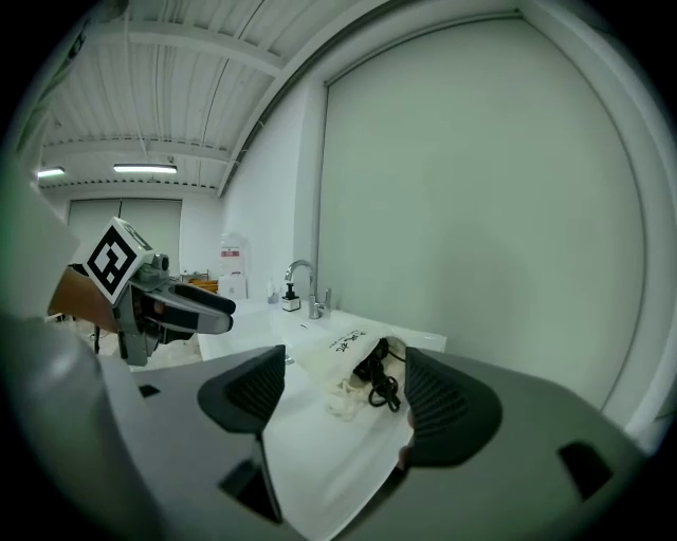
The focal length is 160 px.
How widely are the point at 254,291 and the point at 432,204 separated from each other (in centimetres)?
161.3

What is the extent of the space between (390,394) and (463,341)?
417mm

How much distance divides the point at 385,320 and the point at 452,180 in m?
0.635

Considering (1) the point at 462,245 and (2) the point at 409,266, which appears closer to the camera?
(1) the point at 462,245

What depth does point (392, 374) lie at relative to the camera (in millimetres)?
312

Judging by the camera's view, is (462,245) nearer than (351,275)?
Yes

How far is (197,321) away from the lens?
0.135 m

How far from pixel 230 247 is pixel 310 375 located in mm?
1769

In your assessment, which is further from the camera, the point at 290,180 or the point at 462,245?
the point at 290,180

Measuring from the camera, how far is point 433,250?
1.792 ft

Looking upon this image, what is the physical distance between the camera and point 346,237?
840mm

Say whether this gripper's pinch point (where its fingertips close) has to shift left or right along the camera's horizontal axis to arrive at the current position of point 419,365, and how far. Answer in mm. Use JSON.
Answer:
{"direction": "right", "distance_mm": 47}

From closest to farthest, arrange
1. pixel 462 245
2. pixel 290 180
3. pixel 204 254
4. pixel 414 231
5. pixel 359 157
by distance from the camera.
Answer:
pixel 462 245 < pixel 414 231 < pixel 359 157 < pixel 290 180 < pixel 204 254

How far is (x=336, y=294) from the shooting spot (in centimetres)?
89.6

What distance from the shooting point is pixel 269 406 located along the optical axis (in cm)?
6.4

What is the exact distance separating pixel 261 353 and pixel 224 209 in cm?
439.8

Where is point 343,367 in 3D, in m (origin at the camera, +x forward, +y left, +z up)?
(0.288, -0.003, -0.191)

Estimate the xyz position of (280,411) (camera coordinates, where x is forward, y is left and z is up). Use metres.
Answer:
(0.229, 0.113, -0.262)

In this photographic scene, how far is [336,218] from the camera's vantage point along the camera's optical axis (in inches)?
34.81

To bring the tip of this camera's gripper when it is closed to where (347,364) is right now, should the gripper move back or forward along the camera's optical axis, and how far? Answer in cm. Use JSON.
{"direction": "forward", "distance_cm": 18.2}

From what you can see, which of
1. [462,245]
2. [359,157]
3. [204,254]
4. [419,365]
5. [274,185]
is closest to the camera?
[419,365]

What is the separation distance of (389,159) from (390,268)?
1.695 feet

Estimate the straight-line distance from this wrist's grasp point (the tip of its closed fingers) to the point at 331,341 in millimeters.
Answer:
334

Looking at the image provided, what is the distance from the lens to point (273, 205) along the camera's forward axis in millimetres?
1099

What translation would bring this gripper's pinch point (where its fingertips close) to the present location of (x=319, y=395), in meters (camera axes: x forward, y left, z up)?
(0.178, 0.039, -0.210)

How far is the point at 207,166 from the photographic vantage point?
95.37 inches

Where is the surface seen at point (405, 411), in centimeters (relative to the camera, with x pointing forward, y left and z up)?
(21.6, -11.2, -24.8)
